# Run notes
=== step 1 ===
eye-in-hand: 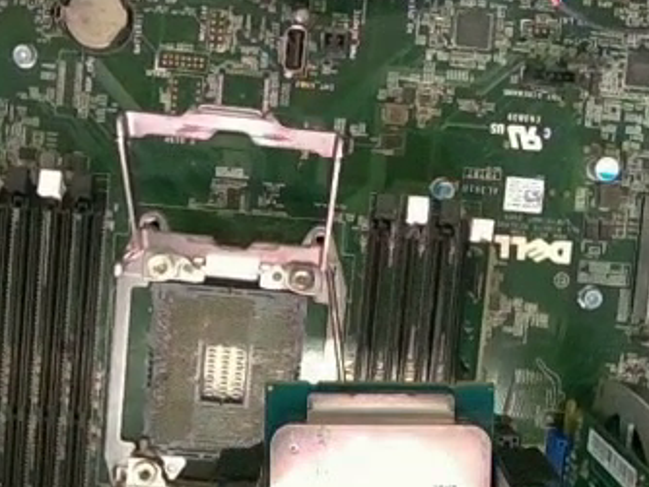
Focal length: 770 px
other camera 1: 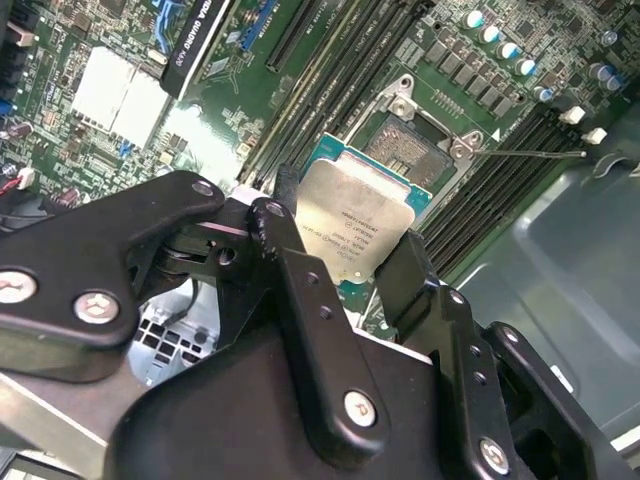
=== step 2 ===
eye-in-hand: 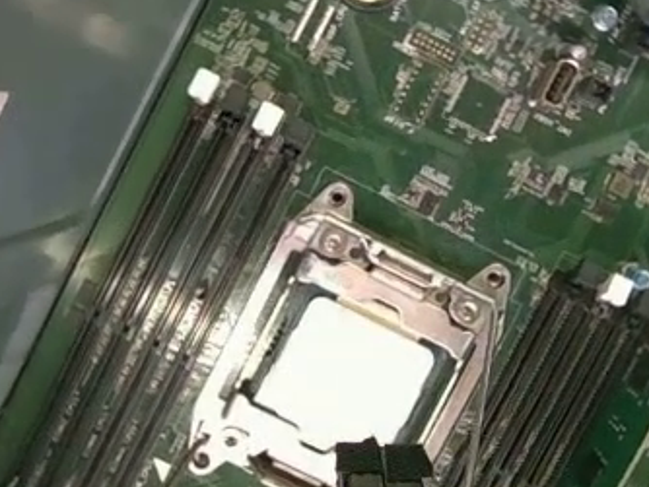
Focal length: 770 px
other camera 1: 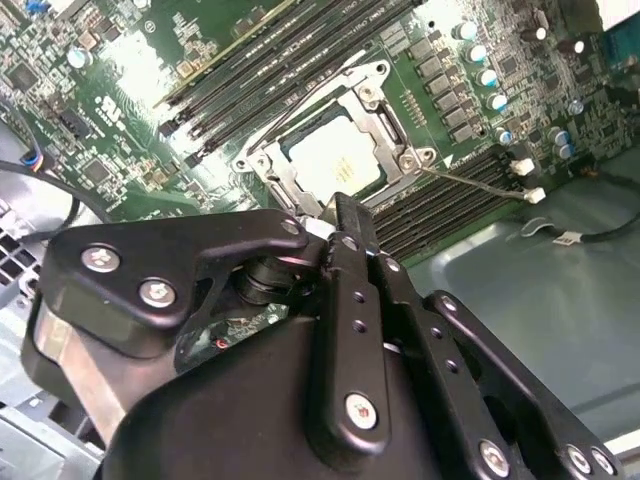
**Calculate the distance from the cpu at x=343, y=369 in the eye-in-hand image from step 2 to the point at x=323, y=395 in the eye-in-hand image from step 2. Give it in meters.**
0.01 meters

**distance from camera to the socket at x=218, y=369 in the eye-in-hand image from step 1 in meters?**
0.26 meters

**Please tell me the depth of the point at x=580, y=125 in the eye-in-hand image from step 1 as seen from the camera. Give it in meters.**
0.26 meters

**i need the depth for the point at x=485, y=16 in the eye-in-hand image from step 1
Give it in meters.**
0.25 meters

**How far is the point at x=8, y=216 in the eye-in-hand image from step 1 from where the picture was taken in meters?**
0.25 meters

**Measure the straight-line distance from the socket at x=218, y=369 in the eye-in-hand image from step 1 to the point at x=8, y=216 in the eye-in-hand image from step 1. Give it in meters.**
0.09 meters

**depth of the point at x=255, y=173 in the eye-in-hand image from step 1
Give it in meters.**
0.26 meters

